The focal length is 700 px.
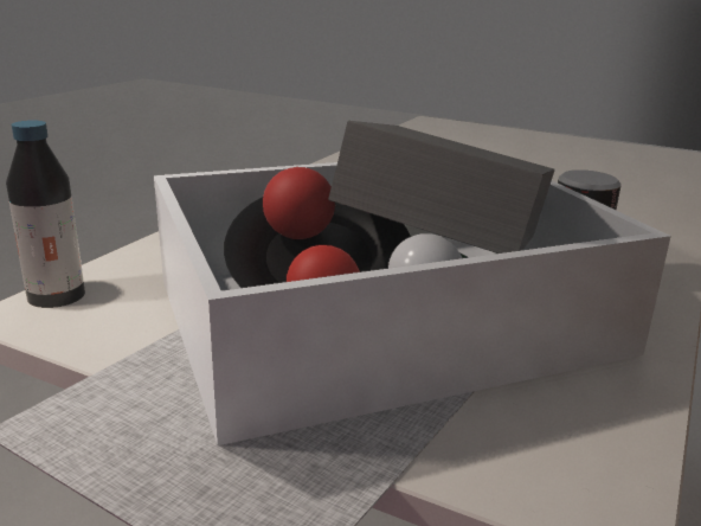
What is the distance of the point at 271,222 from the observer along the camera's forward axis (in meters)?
0.655

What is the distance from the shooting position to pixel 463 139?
143.9cm

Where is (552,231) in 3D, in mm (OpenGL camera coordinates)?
(215, 33, -739)

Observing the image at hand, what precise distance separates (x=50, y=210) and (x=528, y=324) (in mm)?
458

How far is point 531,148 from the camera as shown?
1.382 meters

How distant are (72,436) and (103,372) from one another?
87 millimetres

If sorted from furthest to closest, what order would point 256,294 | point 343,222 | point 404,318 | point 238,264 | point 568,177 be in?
point 568,177 → point 343,222 → point 238,264 → point 404,318 → point 256,294

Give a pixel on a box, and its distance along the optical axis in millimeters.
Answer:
[441,186], 595 millimeters

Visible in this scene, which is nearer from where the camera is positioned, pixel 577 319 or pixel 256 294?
pixel 256 294

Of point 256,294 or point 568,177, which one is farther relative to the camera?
point 568,177

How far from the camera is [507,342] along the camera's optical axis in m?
0.579

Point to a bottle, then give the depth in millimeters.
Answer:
[44, 220], 673 millimeters

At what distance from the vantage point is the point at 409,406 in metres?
0.563

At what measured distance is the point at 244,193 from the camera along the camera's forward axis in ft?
2.466

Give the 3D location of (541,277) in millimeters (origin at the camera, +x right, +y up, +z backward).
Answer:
(156, -12, -565)

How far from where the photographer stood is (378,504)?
0.492m

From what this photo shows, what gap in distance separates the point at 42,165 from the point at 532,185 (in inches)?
17.75

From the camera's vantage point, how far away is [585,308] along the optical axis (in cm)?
59.7

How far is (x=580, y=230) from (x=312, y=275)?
299mm
